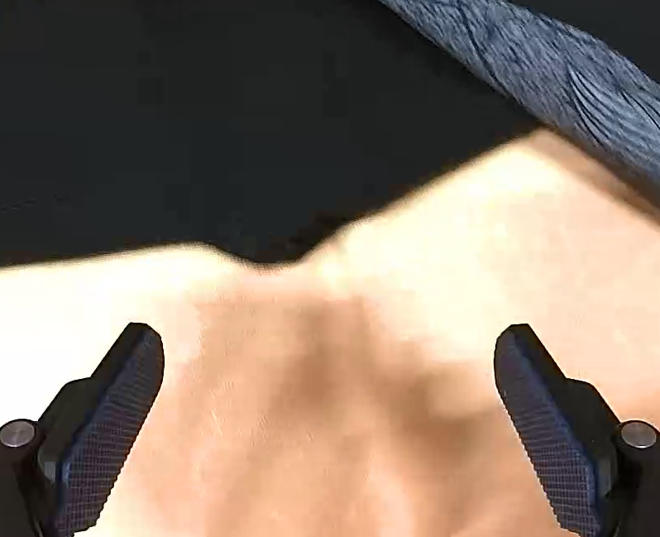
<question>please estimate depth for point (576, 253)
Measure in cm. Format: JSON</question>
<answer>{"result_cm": 18.6}</answer>
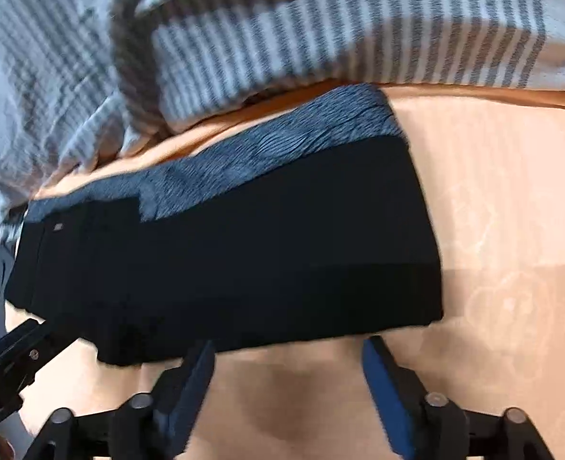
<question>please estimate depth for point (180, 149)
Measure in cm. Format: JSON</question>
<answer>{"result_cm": 28.6}</answer>
